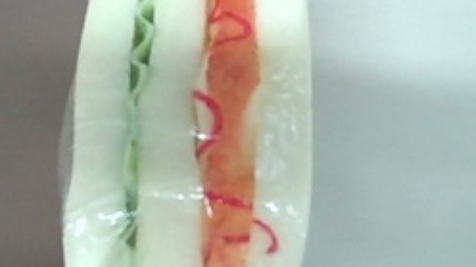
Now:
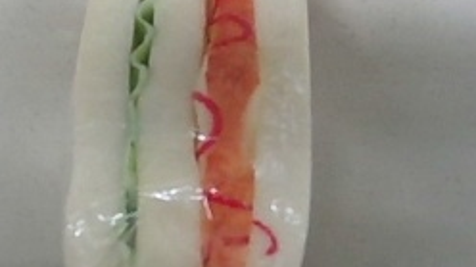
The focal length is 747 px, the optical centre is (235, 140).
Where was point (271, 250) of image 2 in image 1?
moved
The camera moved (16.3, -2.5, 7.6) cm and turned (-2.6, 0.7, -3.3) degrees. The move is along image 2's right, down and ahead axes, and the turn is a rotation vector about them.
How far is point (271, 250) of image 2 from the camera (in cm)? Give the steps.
Match in image 1: it moved, so can't triangulate
Depth ≈ 13.2 cm
